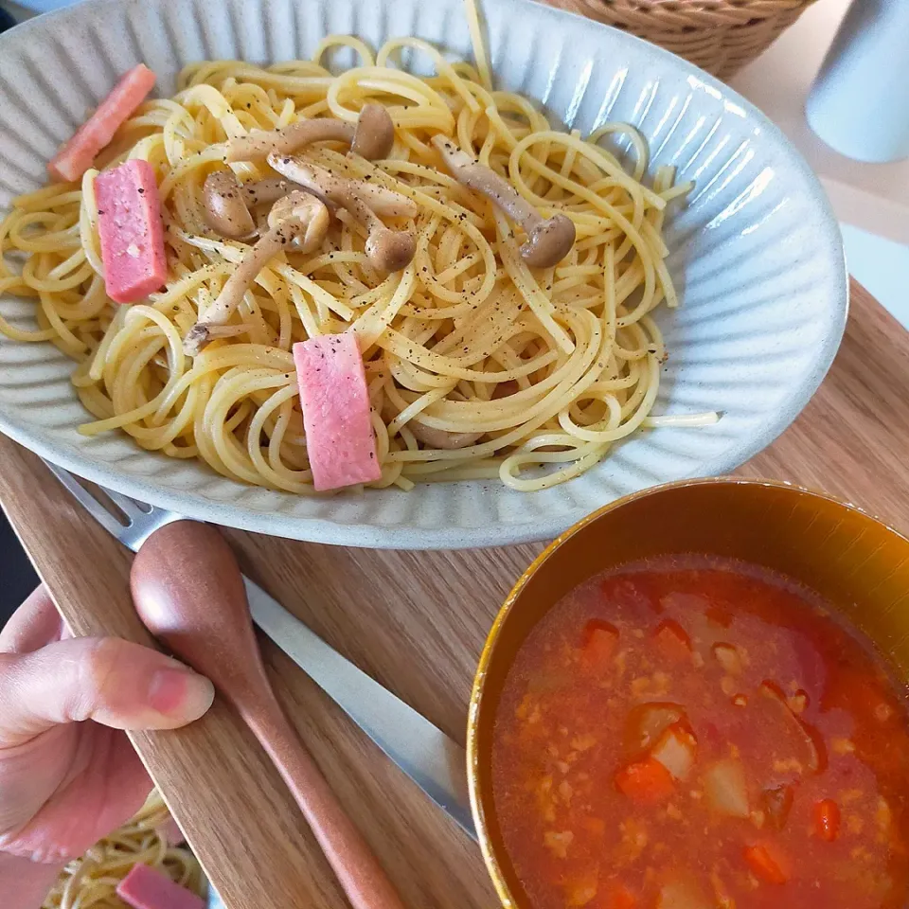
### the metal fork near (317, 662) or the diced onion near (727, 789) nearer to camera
Should be the diced onion.

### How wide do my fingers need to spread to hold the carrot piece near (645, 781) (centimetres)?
Just about 1.0 centimetres.

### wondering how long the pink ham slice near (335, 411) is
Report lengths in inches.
Looks like 1.7 inches.

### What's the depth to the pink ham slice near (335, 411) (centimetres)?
Somewhere near 33.5 centimetres.

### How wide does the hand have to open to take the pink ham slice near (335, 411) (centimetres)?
I'd put it at 1.8 centimetres.

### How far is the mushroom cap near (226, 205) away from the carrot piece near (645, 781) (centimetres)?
Roughly 19.6 centimetres.

